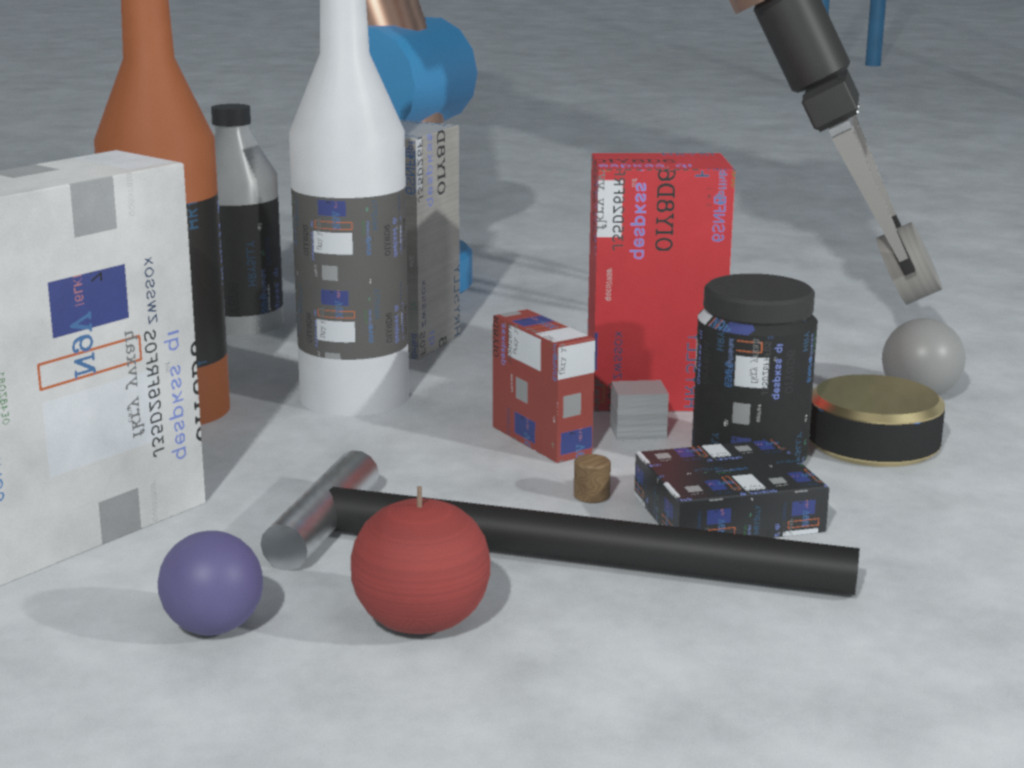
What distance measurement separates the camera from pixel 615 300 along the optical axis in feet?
3.353

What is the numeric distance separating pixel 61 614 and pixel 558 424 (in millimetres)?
326

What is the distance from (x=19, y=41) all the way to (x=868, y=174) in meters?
2.350

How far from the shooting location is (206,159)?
0.977m

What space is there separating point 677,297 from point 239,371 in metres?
0.330

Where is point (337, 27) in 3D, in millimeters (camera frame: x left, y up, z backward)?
(111, 227, -976)

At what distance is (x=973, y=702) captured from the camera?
69.4cm

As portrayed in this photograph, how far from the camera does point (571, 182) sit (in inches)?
69.63

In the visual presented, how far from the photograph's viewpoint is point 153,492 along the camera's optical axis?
865 mm

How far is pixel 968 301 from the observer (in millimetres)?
1312

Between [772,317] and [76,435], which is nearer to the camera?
[76,435]

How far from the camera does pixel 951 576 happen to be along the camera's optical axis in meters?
0.815

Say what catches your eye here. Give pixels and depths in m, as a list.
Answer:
- box (732, 489): 0.851 m

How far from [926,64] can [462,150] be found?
1.180 metres

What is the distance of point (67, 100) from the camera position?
2.314 m

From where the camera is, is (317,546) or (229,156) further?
(229,156)

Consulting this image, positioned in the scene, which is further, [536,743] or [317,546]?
[317,546]

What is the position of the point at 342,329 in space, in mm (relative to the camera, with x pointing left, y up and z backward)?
(113, 36, -1019)
